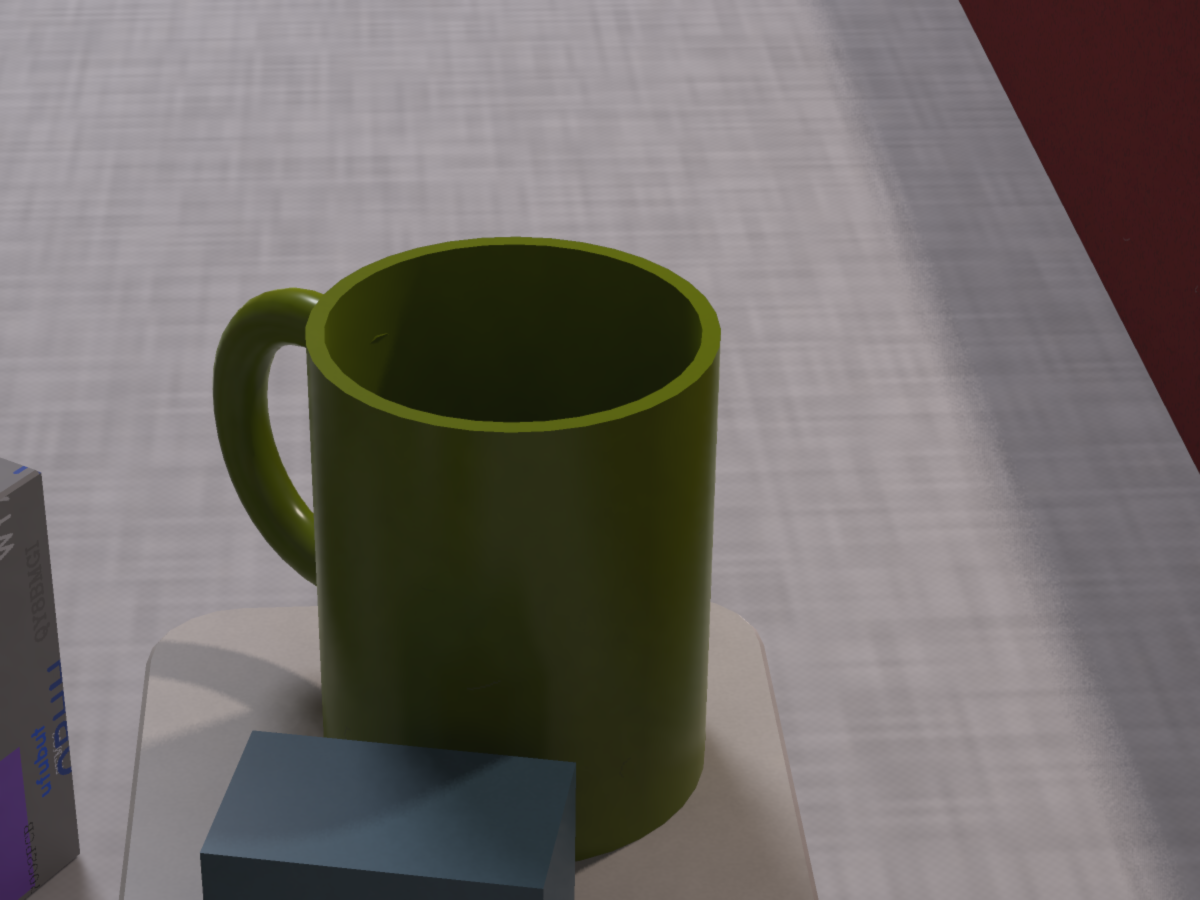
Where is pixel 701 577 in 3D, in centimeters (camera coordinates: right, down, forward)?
(1.7, 2.1, 46.4)

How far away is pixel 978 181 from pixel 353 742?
0.50 m

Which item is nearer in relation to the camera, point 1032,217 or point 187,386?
point 187,386

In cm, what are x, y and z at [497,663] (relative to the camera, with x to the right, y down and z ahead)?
(-1.6, 3.4, 44.7)

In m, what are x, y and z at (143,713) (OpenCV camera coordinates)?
(-0.081, 0.047, 0.504)

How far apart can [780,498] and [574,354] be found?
0.830ft

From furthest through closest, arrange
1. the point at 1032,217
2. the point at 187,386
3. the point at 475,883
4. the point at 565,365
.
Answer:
the point at 1032,217
the point at 187,386
the point at 565,365
the point at 475,883

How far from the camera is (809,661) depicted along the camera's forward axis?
0.67m

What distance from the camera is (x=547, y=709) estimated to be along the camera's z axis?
45.2 cm

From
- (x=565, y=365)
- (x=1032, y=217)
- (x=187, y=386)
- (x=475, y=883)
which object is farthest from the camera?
(x=1032, y=217)

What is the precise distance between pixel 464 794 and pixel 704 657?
0.06 metres

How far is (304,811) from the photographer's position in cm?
43.1

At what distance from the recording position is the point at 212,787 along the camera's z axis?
1.593ft

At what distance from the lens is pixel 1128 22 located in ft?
2.65

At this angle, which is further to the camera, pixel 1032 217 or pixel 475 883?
pixel 1032 217

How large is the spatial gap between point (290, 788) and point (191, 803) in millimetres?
52

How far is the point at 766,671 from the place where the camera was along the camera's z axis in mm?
518

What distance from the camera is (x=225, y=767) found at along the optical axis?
490mm

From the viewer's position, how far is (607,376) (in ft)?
1.60

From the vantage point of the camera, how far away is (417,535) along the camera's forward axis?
17.27 inches

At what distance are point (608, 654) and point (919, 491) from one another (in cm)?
30.1

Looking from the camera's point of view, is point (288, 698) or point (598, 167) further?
point (598, 167)

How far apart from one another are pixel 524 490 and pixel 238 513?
0.31 meters
